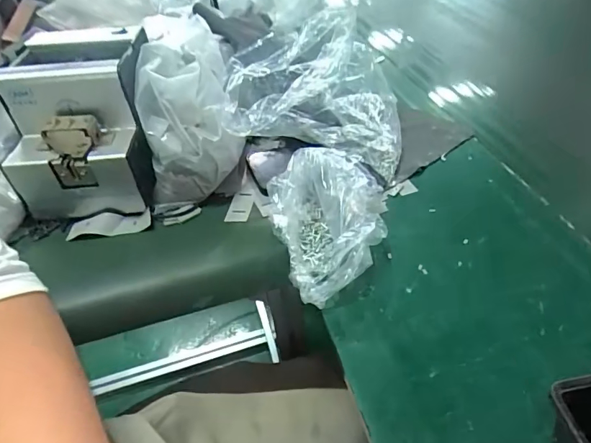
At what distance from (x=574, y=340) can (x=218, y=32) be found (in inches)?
22.25

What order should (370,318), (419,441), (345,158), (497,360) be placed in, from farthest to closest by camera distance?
(345,158)
(370,318)
(497,360)
(419,441)

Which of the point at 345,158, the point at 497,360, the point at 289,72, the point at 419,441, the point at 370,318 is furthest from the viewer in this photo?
the point at 289,72

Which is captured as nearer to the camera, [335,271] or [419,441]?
[419,441]

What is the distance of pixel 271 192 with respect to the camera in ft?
1.585

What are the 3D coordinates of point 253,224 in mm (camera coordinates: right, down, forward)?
(-44, 3, 480)

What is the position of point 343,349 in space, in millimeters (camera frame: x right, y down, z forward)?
(41, 107, 369)

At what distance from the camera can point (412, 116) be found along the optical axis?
634mm

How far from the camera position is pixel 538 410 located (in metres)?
0.319

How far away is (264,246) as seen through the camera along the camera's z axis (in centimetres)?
45.9

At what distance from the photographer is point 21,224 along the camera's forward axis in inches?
19.73

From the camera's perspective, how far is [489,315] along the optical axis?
0.381 meters

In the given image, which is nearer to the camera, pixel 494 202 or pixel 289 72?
pixel 494 202

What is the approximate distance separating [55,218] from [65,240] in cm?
2.8

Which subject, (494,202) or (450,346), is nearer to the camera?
(450,346)

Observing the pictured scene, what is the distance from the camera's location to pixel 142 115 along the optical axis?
1.611ft

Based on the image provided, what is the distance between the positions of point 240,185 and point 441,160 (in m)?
0.255

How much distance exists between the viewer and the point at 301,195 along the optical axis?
1.569ft

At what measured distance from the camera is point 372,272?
43.0cm

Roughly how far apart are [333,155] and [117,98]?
0.233m

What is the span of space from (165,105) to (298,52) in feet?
0.606

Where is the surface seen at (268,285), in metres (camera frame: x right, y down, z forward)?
(-0.026, 0.063, 0.438)

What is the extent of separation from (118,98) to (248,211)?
0.179 m
